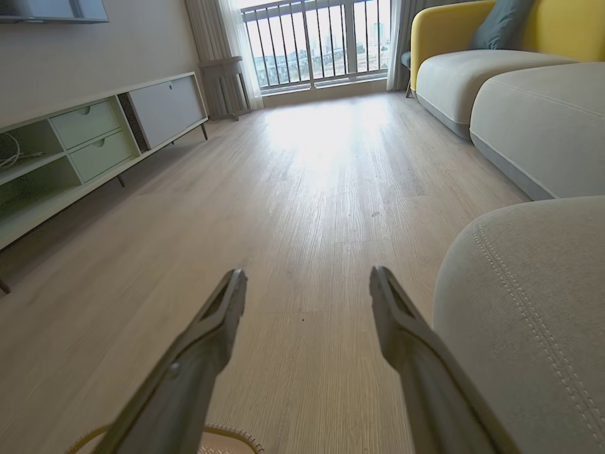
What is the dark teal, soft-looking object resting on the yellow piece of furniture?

A cushion

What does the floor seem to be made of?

The floor seems to be made of light wood or wood-look planks.

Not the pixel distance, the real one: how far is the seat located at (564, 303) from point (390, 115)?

About 2.22 meters.

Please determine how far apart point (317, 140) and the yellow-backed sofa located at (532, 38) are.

About 1.31 meters.

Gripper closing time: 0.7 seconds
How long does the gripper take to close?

The gripper takes 0.7 seconds to close.

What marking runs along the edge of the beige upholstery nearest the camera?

A line of stitching

